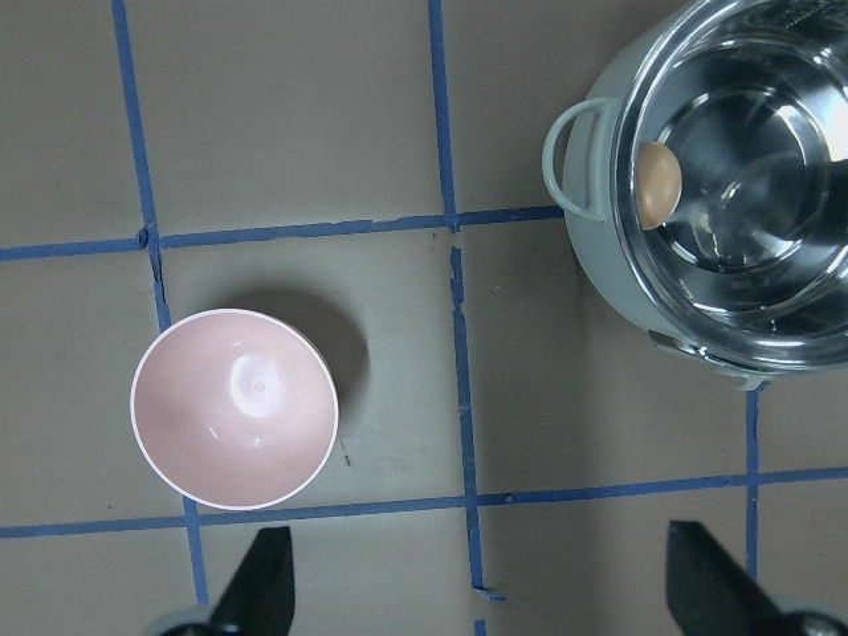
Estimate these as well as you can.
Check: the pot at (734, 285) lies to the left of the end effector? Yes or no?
no

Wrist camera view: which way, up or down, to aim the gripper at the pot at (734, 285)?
up

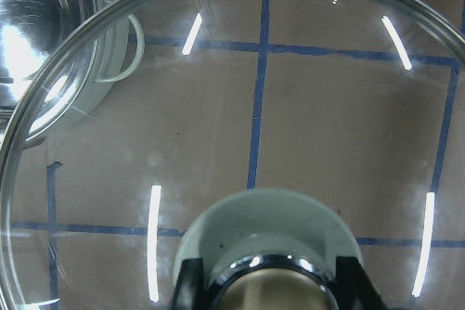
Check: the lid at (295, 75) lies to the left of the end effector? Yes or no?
no

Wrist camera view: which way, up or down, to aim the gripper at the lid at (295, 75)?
up

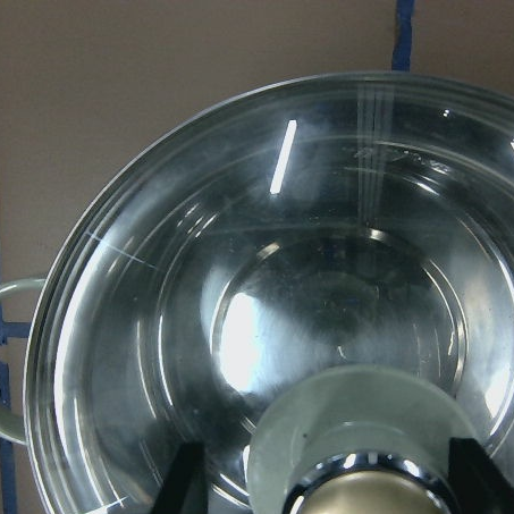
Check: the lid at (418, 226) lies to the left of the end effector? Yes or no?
no

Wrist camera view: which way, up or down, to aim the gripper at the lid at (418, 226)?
up

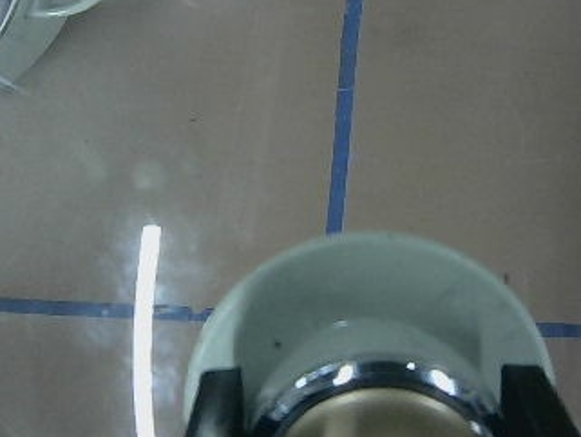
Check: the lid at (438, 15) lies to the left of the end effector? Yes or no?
no

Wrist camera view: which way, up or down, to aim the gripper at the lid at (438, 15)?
up

